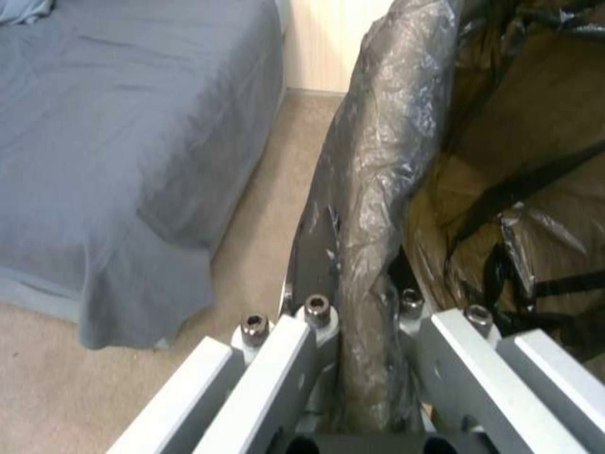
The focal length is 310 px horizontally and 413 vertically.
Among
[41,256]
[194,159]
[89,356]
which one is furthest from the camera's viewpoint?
[89,356]

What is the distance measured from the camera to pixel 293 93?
106.4cm

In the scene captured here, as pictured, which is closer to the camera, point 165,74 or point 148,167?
point 148,167

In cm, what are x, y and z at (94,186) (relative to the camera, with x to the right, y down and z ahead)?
(-25.9, -4.4, 38.5)

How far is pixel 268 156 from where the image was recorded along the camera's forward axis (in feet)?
2.885

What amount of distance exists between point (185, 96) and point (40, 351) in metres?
0.465

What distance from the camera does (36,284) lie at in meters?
0.410

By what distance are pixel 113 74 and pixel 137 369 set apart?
15.66 inches

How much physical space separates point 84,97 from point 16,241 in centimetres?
22.3

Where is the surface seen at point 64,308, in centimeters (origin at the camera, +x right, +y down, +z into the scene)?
(-43.3, 10.1, 56.2)

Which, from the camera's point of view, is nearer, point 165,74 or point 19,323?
point 165,74

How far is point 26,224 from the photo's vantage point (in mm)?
366

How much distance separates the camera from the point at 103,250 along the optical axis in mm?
363

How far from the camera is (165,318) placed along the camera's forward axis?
0.450 m

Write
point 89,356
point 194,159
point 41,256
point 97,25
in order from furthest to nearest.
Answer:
1. point 97,25
2. point 89,356
3. point 194,159
4. point 41,256

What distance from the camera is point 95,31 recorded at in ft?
2.186

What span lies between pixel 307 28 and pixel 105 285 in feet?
2.641

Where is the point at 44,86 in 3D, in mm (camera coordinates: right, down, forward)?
(-451, -194, 539)

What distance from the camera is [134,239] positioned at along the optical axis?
0.383 meters

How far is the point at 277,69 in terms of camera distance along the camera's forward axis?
795mm

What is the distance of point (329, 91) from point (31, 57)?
76.3cm

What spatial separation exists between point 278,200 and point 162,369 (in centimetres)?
38.2
